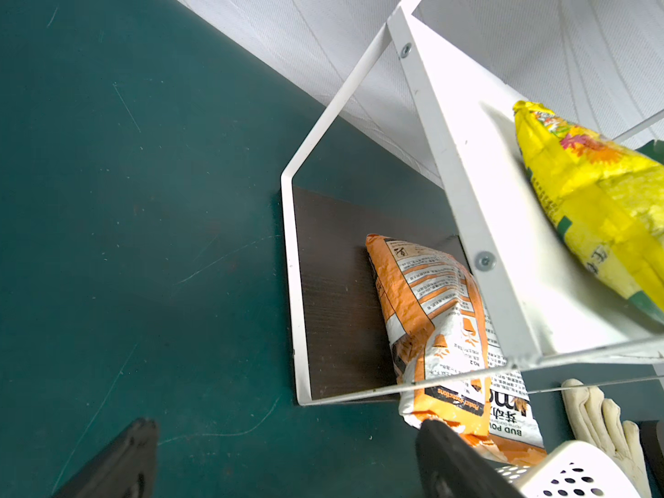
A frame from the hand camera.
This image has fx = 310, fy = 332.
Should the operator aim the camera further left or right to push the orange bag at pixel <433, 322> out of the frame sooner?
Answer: left
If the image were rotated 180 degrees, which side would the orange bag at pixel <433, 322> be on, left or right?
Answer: left
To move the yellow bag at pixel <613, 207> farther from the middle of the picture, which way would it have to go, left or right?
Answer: right
